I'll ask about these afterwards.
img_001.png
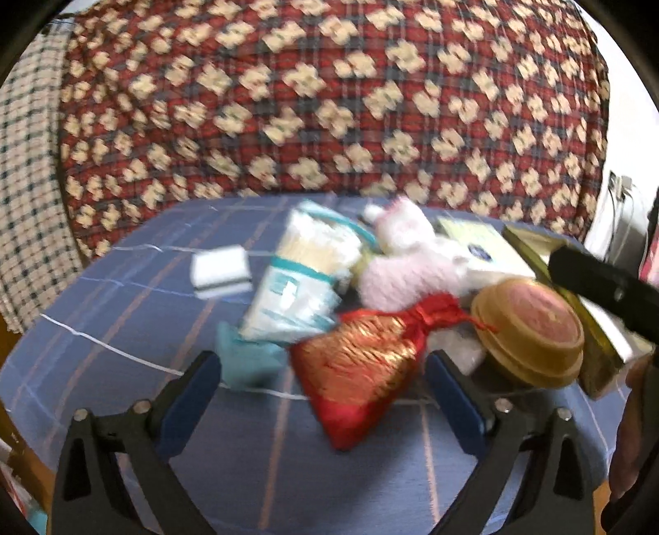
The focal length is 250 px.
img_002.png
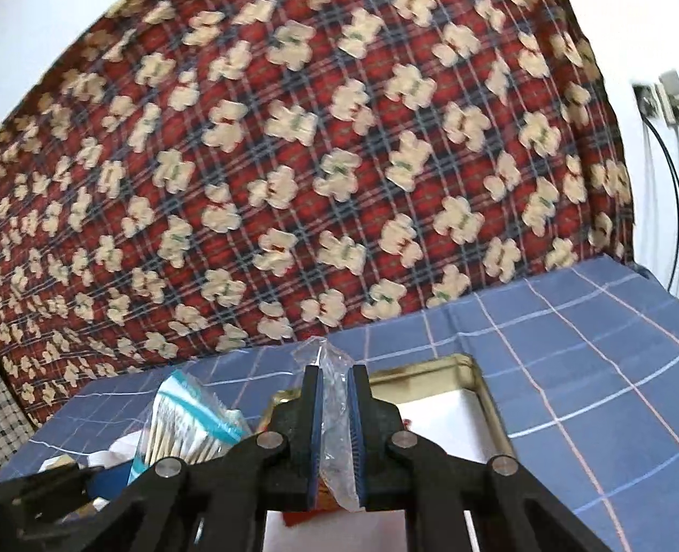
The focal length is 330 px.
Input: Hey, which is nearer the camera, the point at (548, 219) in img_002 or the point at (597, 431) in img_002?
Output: It looks like the point at (597, 431) in img_002 is nearer.
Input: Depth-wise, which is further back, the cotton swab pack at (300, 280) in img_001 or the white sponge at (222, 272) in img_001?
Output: The white sponge lies farther out.
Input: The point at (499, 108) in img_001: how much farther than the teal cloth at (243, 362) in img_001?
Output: Close to 21.3 centimeters.
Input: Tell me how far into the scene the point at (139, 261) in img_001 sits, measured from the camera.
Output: 28.7 centimeters from the camera.
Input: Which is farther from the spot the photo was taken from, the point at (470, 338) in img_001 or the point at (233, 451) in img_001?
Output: Farther: the point at (470, 338) in img_001
